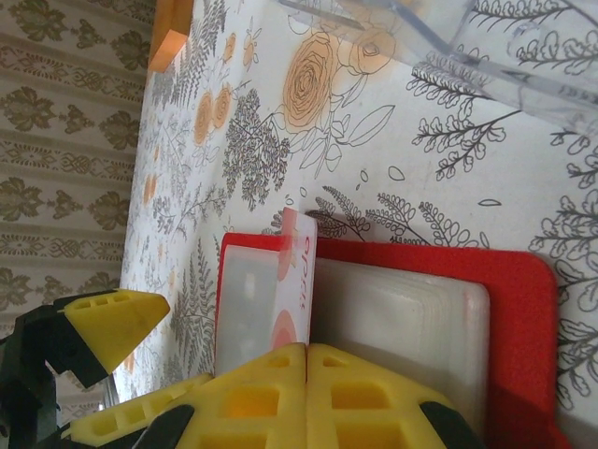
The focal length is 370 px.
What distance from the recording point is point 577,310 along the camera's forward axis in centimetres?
6.2

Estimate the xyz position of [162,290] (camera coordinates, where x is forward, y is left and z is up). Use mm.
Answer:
(325, 125, -59)

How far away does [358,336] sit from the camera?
9.6 cm

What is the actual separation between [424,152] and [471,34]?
0.029 metres

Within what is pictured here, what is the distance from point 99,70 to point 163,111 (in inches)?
11.78

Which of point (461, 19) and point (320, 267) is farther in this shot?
point (320, 267)

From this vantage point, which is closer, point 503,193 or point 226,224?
point 503,193

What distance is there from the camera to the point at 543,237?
6.8 centimetres

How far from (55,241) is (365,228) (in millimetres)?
637

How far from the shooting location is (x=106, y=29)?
0.612 metres

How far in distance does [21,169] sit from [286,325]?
24.87 inches

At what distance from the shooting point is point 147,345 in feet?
1.156

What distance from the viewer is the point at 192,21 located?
1.121 feet

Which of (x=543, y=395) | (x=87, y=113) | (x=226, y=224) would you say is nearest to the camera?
(x=543, y=395)

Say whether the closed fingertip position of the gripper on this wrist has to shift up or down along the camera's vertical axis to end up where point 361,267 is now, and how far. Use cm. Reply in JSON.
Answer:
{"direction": "up", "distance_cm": 2.4}

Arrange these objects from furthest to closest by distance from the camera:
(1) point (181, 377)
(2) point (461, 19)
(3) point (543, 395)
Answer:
(1) point (181, 377) → (2) point (461, 19) → (3) point (543, 395)

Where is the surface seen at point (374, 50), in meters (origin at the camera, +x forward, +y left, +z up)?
(0.115, -0.023, 0.055)

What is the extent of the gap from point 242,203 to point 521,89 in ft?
0.463

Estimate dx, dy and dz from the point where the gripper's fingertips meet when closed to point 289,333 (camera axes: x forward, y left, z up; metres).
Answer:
(0.016, 0.005, 0.003)

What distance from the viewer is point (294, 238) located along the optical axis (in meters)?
0.118

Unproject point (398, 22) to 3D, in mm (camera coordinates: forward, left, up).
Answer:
(107, -29, 59)

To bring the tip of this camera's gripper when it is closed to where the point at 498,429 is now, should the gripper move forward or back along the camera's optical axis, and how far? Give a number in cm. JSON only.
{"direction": "back", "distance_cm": 2.5}

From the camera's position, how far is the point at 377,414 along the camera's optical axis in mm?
60

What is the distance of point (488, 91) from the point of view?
0.081 m

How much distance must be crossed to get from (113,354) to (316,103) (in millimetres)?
220

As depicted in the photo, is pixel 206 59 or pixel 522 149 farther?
pixel 206 59

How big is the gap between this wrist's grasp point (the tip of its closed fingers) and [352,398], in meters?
0.023
